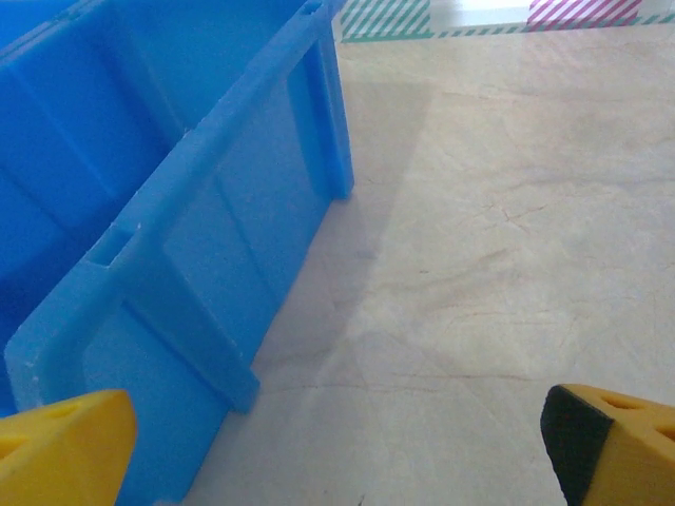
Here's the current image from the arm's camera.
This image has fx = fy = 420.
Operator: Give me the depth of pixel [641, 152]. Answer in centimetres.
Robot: Approximately 24.3 centimetres
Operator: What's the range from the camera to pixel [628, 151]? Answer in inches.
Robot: Approximately 9.7 inches
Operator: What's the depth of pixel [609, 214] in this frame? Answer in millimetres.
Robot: Approximately 219 millimetres
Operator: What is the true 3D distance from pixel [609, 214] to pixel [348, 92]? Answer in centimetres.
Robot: Approximately 21.1 centimetres
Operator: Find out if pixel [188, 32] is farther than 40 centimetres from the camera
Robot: No
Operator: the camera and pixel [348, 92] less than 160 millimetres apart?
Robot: No
